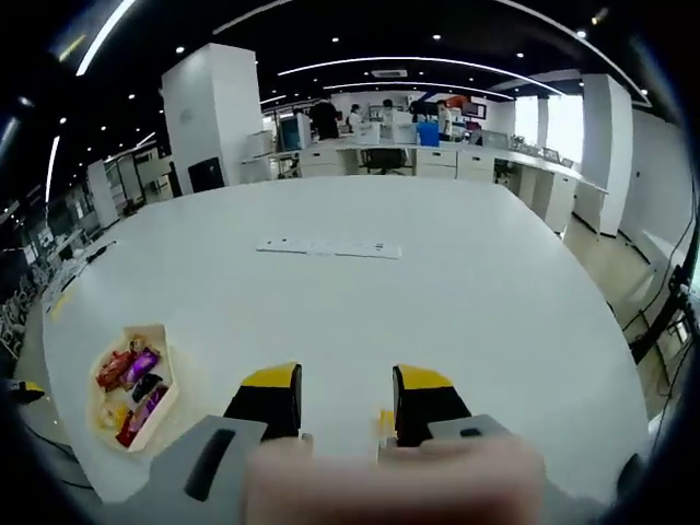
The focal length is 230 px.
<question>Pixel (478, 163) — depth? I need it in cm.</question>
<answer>176.9 cm</answer>
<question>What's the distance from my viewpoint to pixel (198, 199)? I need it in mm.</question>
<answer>971 mm</answer>
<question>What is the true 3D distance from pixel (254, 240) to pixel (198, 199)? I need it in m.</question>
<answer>0.778 m</answer>
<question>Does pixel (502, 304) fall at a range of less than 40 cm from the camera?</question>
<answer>Yep</answer>
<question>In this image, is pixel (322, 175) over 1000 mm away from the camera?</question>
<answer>Yep</answer>
